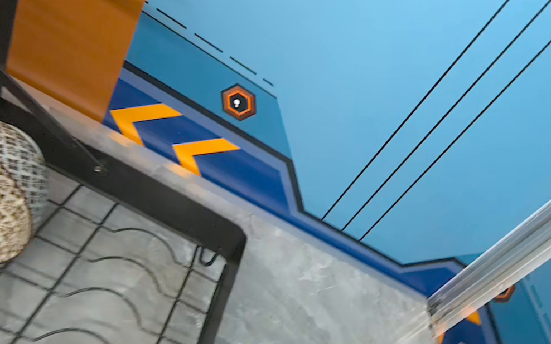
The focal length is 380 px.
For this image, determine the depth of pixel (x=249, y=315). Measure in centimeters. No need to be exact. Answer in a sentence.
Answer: Pixel (x=249, y=315) appears at a camera distance of 44 centimeters.
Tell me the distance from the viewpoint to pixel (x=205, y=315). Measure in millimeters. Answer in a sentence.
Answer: Pixel (x=205, y=315) has a depth from the camera of 394 millimeters.
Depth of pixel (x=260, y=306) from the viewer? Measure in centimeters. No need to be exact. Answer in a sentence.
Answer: Pixel (x=260, y=306) has a depth from the camera of 45 centimeters.
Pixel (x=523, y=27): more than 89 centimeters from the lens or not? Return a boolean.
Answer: false
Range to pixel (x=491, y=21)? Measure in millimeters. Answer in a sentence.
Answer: Along the camera's viewing axis, pixel (x=491, y=21) is 378 millimeters out.
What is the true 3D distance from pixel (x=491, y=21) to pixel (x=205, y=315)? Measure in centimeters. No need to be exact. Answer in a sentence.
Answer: From pixel (x=491, y=21) to pixel (x=205, y=315) it is 42 centimeters.
